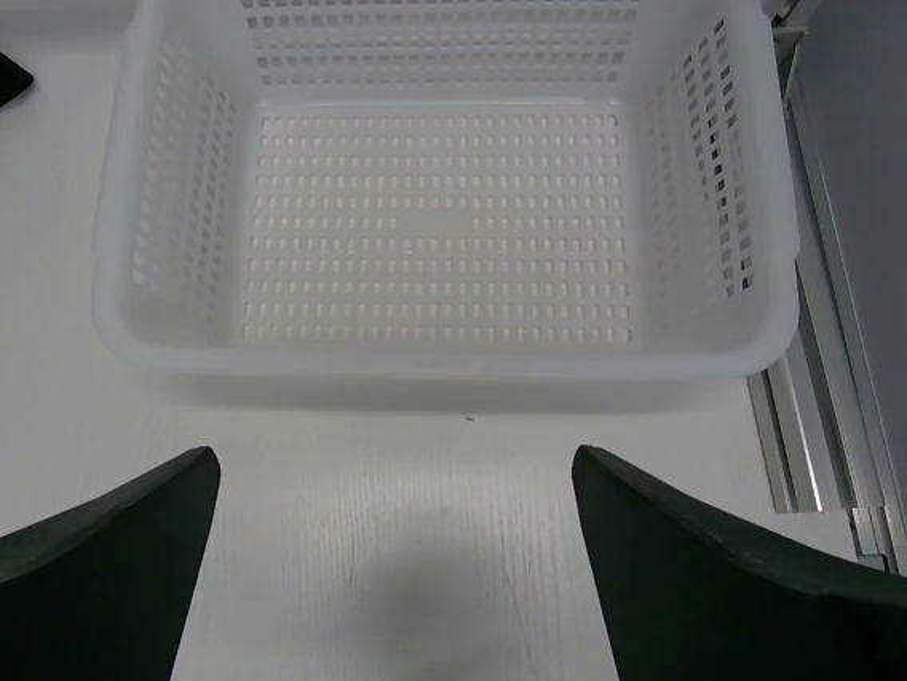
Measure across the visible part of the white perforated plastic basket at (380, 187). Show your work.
Real size: about 35.1 cm
Edges: (102, 189), (791, 189)
Apparent size = 791 - 102 = 689 px
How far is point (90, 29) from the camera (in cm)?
48.1
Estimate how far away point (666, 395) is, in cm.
39.1
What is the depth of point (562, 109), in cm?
43.7
